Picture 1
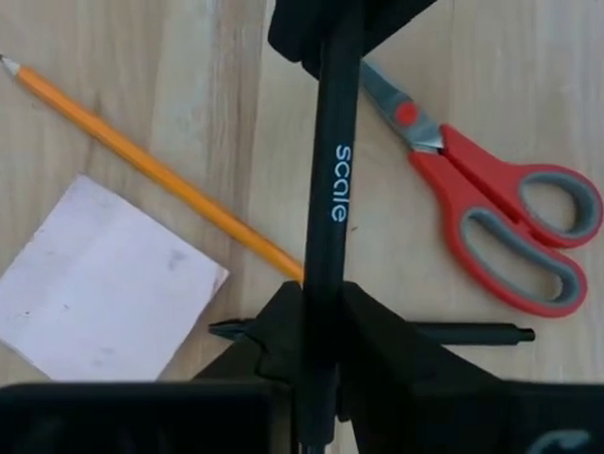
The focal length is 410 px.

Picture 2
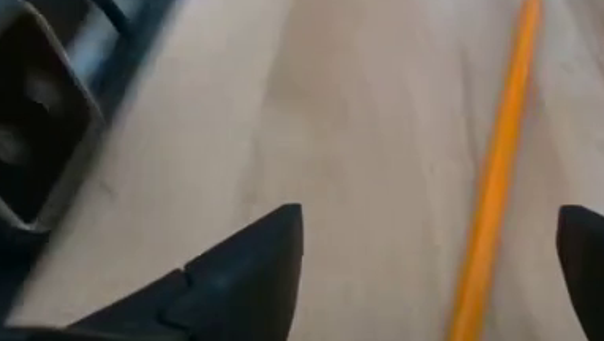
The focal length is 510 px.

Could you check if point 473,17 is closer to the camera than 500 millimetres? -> yes
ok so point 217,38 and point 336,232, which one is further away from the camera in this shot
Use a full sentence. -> Of point 217,38 and point 336,232, the one with the larger depth is point 217,38.
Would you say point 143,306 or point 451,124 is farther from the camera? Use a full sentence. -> Looking at point 143,306 and point 451,124, the one further back is point 451,124.
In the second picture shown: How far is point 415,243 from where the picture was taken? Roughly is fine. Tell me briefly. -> The range from the camera to point 415,243 is 135 millimetres.
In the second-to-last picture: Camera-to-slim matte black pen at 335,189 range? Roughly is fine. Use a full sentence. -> The camera sees the slim matte black pen at 335,189 at a depth of 96 millimetres.
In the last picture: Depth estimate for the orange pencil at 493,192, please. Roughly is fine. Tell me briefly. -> The orange pencil at 493,192 sits 139 millimetres from the camera.
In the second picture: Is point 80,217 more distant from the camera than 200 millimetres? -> no
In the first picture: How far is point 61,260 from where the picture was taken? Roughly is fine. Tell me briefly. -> Looking through the camera, point 61,260 is about 163 millimetres away.
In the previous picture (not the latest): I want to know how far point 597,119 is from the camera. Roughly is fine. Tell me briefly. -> Point 597,119 is at a depth of 216 millimetres.
